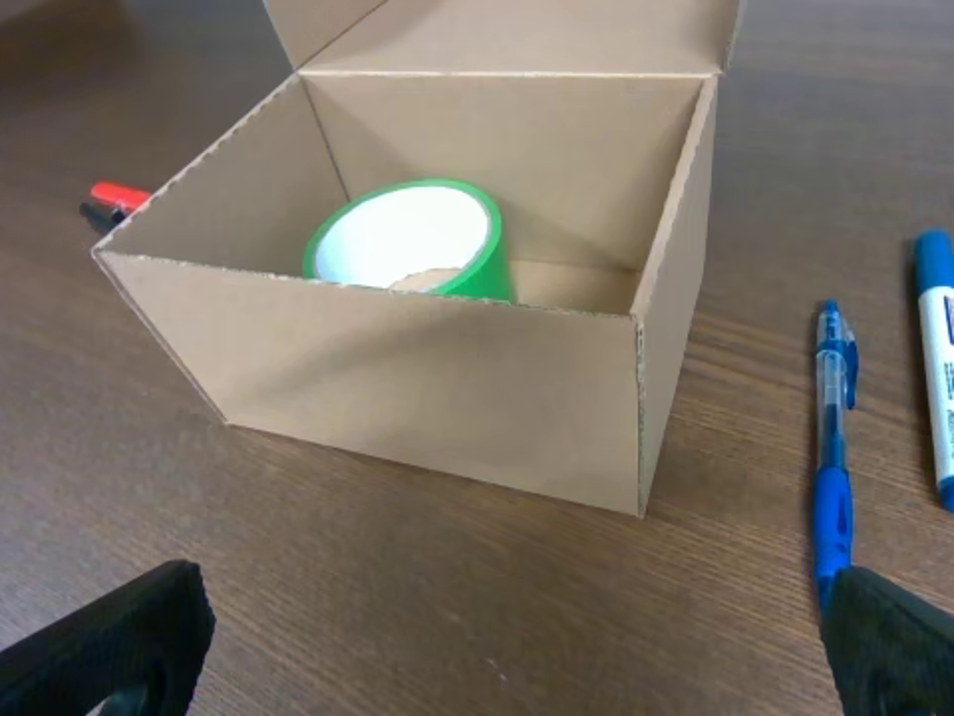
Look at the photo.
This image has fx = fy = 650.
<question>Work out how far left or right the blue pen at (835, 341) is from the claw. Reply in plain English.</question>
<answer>Measured left/right from the fingertips, the blue pen at (835, 341) sits 13 centimetres right.</answer>
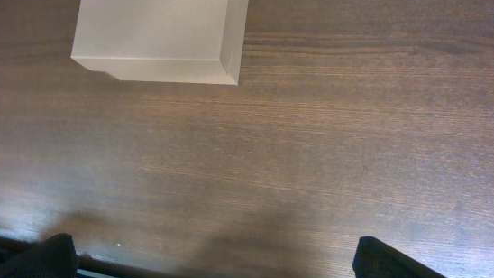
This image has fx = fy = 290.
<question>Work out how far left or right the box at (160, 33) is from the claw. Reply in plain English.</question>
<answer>Measured left/right from the fingertips, the box at (160, 33) sits 7 centimetres left.</answer>
